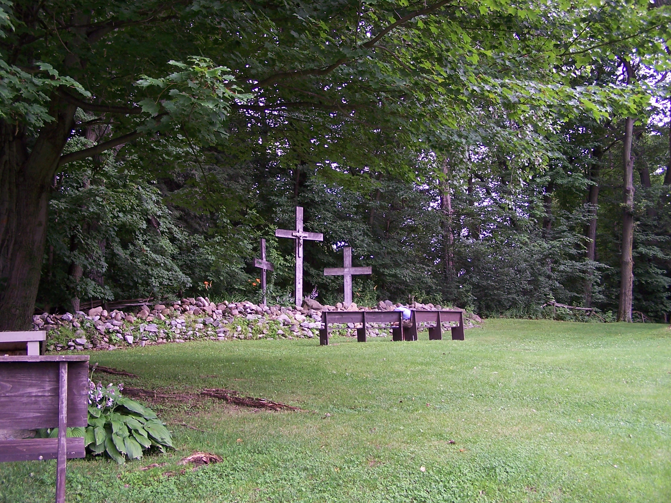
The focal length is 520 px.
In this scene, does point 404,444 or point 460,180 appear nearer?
point 404,444

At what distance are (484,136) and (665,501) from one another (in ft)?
15.0

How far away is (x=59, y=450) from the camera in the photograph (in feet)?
9.52

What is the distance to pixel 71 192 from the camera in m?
12.9

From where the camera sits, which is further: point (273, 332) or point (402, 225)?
point (402, 225)

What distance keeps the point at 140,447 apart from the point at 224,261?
18.4 ft

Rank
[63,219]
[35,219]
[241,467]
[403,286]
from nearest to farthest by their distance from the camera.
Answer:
1. [241,467]
2. [35,219]
3. [63,219]
4. [403,286]

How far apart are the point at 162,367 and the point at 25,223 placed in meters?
2.97

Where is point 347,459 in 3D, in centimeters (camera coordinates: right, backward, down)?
(10, -405, 163)

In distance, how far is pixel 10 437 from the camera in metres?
3.87

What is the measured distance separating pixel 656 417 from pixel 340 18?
5617 mm

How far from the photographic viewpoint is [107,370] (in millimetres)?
7453

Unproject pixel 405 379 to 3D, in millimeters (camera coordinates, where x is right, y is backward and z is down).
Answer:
(979, -7211, 1785)

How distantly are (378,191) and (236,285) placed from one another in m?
8.91

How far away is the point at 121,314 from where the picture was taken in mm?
13375

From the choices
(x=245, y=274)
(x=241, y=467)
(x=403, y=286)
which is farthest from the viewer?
(x=403, y=286)

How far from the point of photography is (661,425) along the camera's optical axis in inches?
194

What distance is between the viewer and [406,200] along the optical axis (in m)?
24.0

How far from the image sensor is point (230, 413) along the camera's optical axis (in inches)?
213

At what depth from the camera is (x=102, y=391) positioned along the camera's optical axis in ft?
14.0

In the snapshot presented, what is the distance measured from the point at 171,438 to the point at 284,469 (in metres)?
1.21

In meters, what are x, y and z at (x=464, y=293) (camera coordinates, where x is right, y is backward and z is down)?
(5.68, -22.73, 1.87)

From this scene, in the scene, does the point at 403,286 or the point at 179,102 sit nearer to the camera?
the point at 179,102
